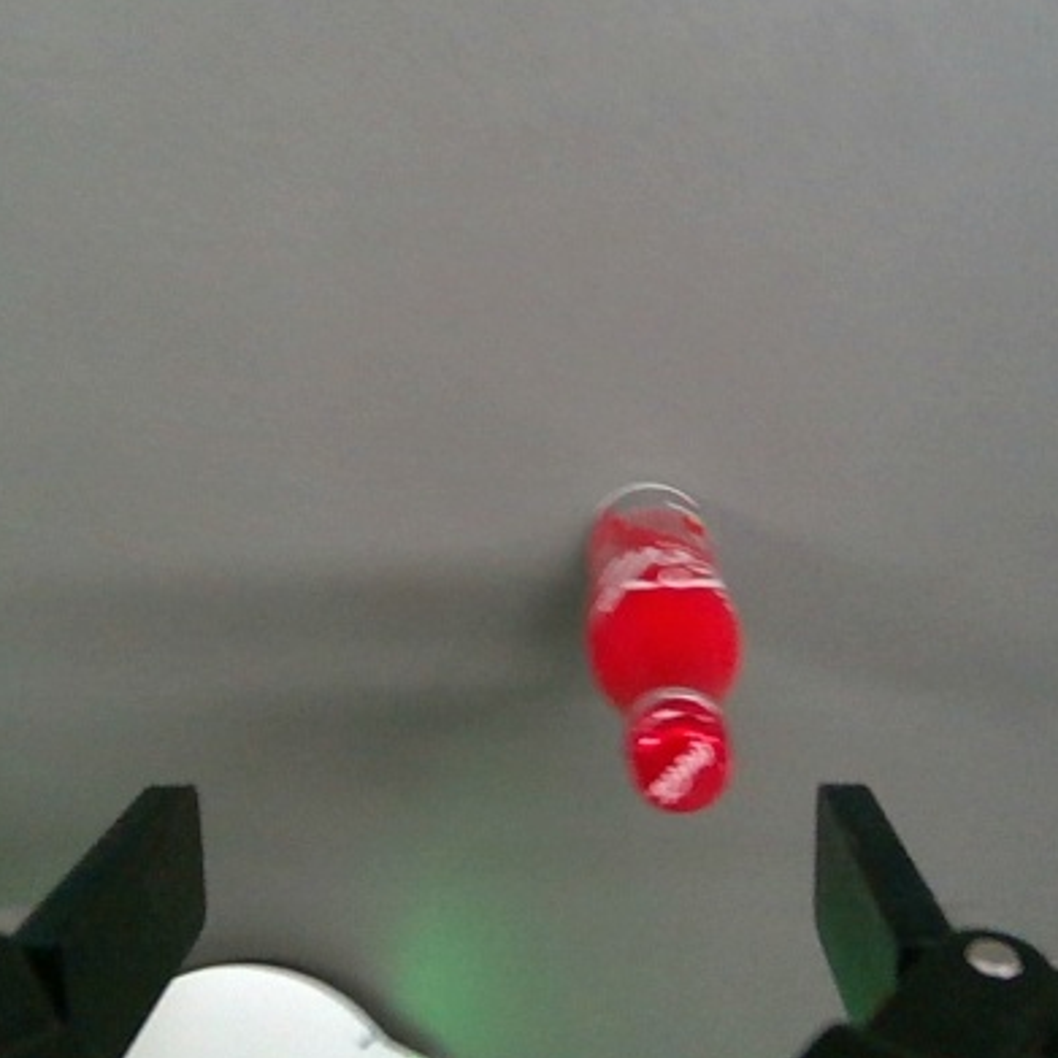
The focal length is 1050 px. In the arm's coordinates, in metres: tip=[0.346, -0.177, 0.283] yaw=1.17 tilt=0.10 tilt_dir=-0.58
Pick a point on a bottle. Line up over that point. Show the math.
Bottle: at (661, 615)
Where the gripper would land: (553, 415)
Error right in the image ≈ 0.037 m
Error up in the image ≈ -0.039 m
Image right, in the arm's axes = (cos(yaw), sin(yaw)) = (cos(1.17), sin(1.17)) = (0.390, 0.921)
Image up, in the arm's axes = (-sin(yaw), cos(yaw)) = (-0.921, 0.390)
Move = error right × image right + error up × image up = 0.037 × (0.390, 0.921) + (-0.039) × (-0.921, 0.390) = (0.050, 0.019) m
Goal = tip + move = (0.346, -0.177) + (0.050, 0.019) = (0.396, -0.158) m
Length of the move = √(0.050² + 0.019²) = 0.053 m
Lined up to begin with (within 0.02 m)? 0.053 ≥ 0.02, so no
